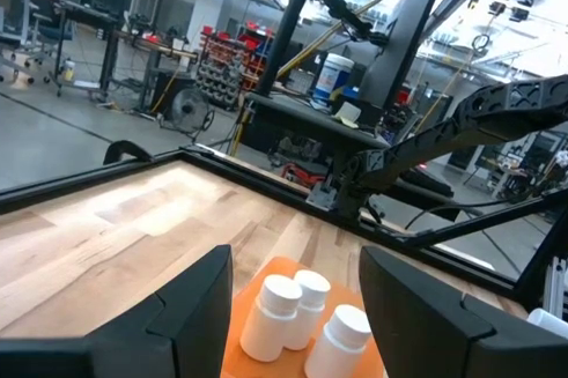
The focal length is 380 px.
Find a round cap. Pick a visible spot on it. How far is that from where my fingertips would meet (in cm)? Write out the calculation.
Where the fingertips would meet: pixel (298, 262), depth ≈ 11.0 cm
Round cap: pixel (279, 296), depth ≈ 31.9 cm
Forward = object depth - fingertip depth = 31.9 - 11.0 = 20.9 cm
Right of the fingertips ≈ 0.3 cm
Down from the fingertips ≈ 6.6 cm
Straight-line distance = √(forward² + right² + down²) = √(20.9² + 0.3² + 6.6²) = 21.9 cm
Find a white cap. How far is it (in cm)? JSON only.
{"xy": [315, 284], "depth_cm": 35.3}
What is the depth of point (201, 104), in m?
4.04
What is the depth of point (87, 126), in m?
3.30
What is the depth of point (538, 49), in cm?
416.1
